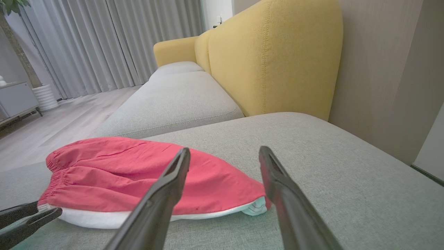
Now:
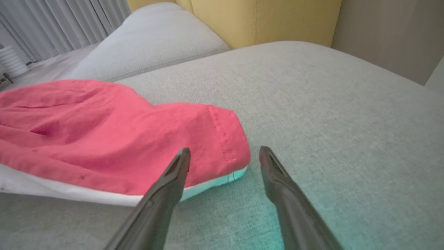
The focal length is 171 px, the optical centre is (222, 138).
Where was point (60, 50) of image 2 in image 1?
[89, 91]
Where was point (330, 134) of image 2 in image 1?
[321, 208]
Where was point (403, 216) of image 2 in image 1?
out of view
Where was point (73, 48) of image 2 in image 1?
[101, 90]
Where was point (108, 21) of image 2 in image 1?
[136, 70]
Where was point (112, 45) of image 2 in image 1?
[144, 101]
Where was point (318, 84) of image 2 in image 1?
[314, 160]
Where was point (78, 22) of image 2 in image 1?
[110, 70]
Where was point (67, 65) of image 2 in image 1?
[93, 105]
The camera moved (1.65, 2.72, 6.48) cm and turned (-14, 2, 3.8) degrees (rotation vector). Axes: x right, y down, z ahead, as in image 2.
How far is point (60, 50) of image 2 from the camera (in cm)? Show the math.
Same point in image 1: (89, 91)
Lens distortion: too large to triangulate
Depth by eye ~ 273.0 cm
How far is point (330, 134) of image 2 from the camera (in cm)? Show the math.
Same point in image 1: (321, 208)
Lens distortion: small
Corrected for the turn = (321, 208) rotated by (14, -2, -3.8) degrees = (310, 156)
Parallax in y = 156 - 134 = 22 px
Pixels from centre = 156 - 138 = 18 px
Depth = (focal length * move down - pixels from centre * move ahead) / parallax = (171 * 2.72 - 18 * 6.48) / 22 = (465.12 - 116.64) / 22 = 348.48 / 22 = 15.8 cm
